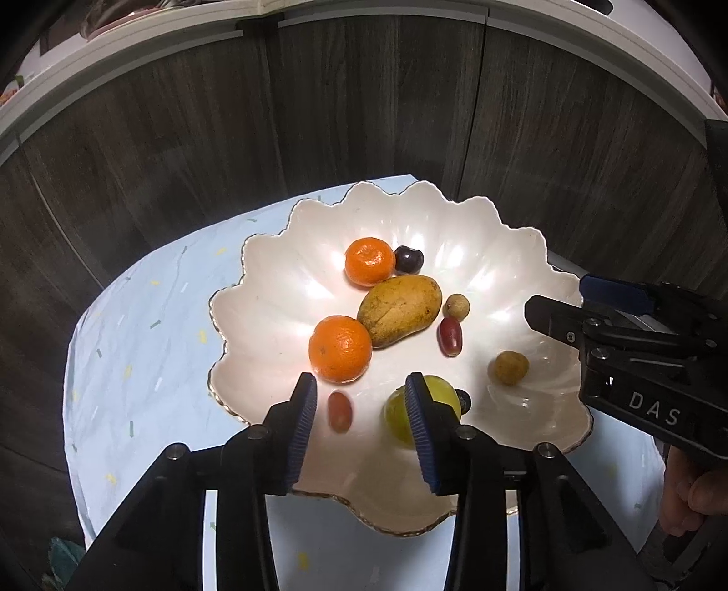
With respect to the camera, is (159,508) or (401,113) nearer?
(159,508)

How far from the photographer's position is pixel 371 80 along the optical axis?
0.314 metres

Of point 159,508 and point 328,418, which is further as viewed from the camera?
point 328,418

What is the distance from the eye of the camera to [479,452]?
2.63 inches

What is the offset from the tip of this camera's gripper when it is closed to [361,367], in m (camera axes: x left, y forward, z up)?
(-0.001, 0.057, -0.005)

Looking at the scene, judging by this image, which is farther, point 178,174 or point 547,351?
point 178,174

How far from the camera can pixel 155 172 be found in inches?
11.95

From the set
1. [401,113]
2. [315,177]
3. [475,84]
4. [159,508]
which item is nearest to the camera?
[159,508]

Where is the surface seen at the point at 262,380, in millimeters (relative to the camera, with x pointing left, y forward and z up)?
(67, 177, -49)

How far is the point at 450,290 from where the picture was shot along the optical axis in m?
0.255

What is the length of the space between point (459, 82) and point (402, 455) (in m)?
0.419

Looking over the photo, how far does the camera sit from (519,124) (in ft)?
0.857

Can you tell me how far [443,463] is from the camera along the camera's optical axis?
69mm

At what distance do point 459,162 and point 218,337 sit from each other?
1.275 ft

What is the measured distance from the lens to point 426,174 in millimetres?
402

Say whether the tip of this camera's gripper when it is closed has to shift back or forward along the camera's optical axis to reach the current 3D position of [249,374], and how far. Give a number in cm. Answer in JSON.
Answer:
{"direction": "forward", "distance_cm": 3.9}

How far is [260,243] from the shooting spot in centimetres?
21.5

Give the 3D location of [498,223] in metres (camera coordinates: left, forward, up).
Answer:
(-0.133, 0.238, 0.083)

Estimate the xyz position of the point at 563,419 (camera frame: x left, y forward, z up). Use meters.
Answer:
(-0.132, 0.136, -0.072)

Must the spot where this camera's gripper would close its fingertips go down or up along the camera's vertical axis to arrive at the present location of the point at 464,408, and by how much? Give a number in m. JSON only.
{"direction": "down", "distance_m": 0.036}

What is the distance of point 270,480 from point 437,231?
25.8 centimetres

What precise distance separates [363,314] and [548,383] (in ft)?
0.505

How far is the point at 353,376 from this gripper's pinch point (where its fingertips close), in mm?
59

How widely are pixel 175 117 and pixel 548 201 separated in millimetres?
572

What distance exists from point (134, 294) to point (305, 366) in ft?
0.812

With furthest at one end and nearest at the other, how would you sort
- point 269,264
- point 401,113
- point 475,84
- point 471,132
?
point 401,113, point 471,132, point 475,84, point 269,264

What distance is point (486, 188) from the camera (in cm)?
36.2
